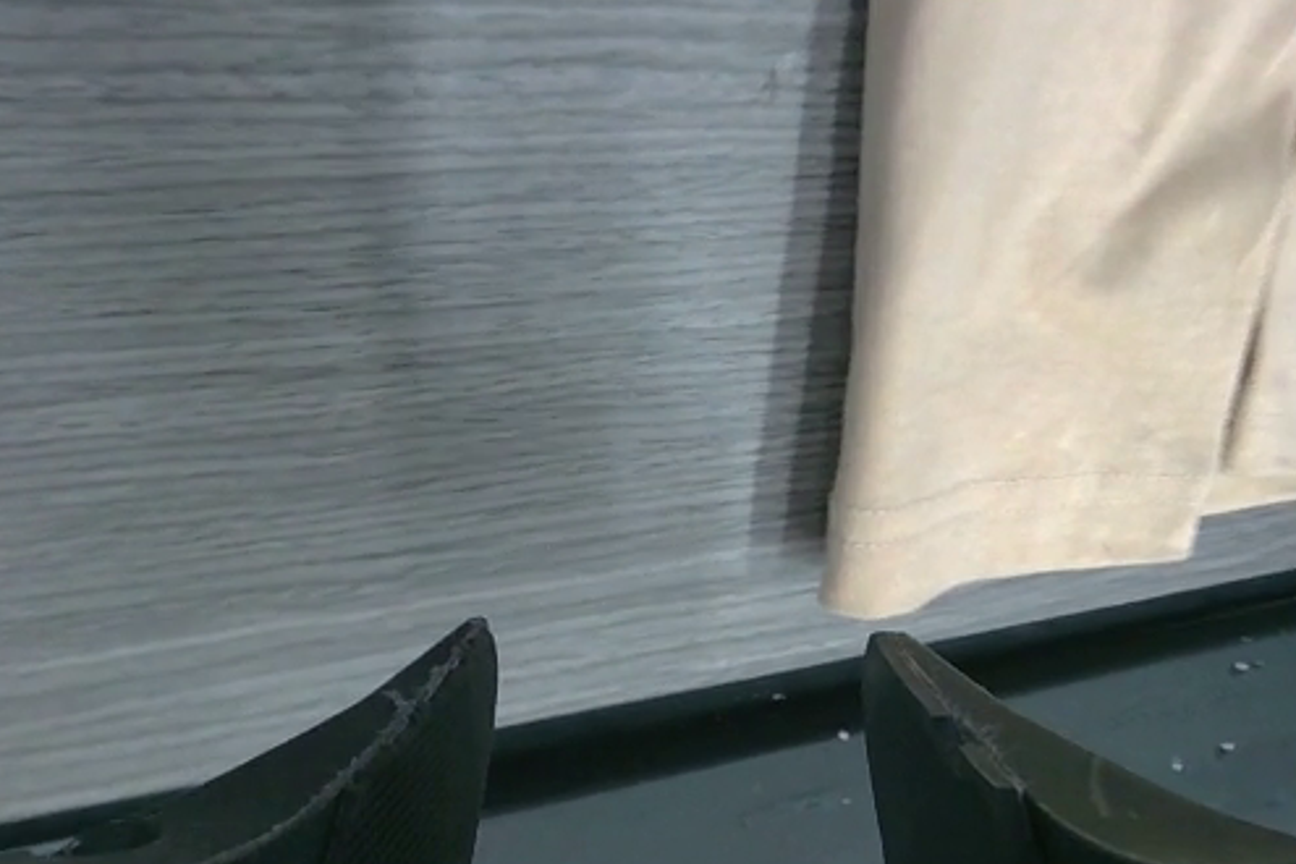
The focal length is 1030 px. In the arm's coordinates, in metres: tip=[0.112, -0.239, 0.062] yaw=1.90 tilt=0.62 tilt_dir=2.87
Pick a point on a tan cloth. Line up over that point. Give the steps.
Tan cloth: pixel (1205, 192)
Going straight down, the gripper lands at: (587, 537)
Offset right in the picture ≈ 0.133 m
Offset up in the picture ≈ 0.060 m
Picture right, in the arm's axes = (cos(yaw), sin(yaw)) = (cos(1.90), sin(1.90)) = (-0.323, 0.946)
Picture up, in the arm's axes = (-sin(yaw), cos(yaw)) = (-0.946, -0.323)
Move = offset right · picture right + offset up · picture up = 0.133 · (-0.323, 0.946) + 0.060 · (-0.946, -0.323) = (-0.100, 0.106) m
New position = tip + move = (0.112, -0.239) + (-0.100, 0.106) = (0.012, -0.133) m
Distance to move = √((-0.100)² + 0.106²) = 0.146 m
Lined up before moving (within 0.02 m)? 0.146 ≥ 0.02, so no
